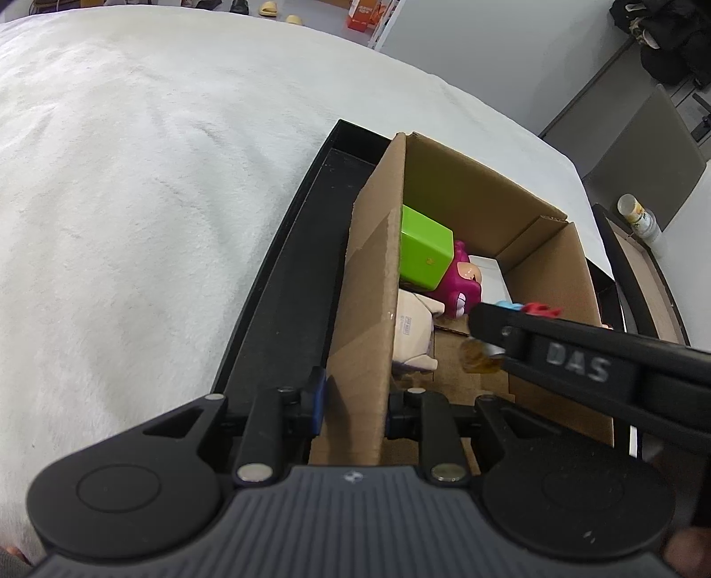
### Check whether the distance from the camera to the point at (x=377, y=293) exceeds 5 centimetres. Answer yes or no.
yes

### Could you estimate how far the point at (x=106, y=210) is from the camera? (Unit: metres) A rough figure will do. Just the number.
0.18

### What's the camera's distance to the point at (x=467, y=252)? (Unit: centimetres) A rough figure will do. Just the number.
25

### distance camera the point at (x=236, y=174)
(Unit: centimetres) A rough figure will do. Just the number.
23

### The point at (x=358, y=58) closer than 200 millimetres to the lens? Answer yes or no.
no

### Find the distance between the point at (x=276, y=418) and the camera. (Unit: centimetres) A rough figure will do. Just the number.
8

